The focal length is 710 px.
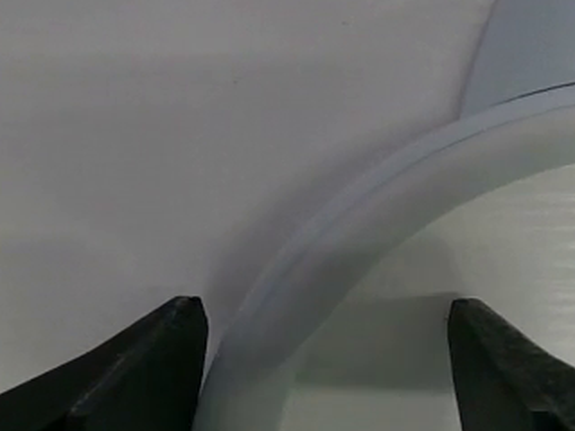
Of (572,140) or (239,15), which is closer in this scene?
(572,140)

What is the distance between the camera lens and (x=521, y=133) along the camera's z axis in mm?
123

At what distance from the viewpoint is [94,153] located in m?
0.159

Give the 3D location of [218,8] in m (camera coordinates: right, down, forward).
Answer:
(-0.014, -0.043, 0.148)

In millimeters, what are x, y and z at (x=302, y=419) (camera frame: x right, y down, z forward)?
(4, 46, 158)

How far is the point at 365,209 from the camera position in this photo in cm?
13.4

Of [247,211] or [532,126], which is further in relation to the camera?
[247,211]

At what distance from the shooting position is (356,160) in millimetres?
147

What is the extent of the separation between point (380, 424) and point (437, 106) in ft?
0.234

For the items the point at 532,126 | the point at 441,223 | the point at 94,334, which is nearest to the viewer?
the point at 532,126

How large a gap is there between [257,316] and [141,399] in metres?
0.038

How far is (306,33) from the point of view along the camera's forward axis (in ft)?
0.475

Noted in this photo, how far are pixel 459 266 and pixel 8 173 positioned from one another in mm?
102

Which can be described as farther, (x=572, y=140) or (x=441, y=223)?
(x=441, y=223)

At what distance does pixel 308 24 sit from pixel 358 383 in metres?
0.077

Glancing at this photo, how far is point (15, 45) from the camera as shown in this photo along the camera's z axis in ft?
0.519

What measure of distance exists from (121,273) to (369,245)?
0.060m

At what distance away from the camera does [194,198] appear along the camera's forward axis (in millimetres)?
156

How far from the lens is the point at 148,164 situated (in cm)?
15.7

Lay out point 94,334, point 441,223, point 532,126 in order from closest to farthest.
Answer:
point 532,126, point 441,223, point 94,334

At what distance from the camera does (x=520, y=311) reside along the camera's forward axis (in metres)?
0.146

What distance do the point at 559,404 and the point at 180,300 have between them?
0.083m

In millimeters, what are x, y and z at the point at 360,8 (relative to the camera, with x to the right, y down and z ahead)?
(15, -42, 142)
